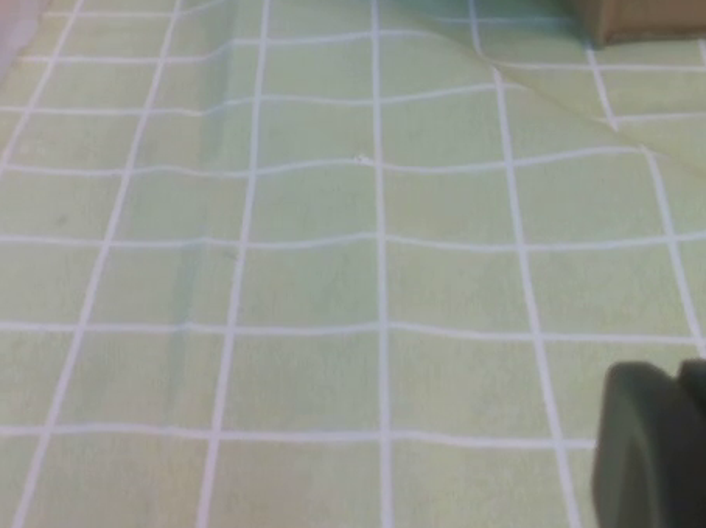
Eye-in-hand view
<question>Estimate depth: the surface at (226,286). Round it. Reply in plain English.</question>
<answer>Seen from the camera, the surface at (226,286) lies at a depth of 31 centimeters.</answer>
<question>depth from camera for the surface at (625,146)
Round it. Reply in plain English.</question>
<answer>The picture puts the surface at (625,146) at a depth of 36 centimeters.</answer>
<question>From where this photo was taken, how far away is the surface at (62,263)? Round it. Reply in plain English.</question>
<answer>The range from the camera to the surface at (62,263) is 31 centimeters.</answer>
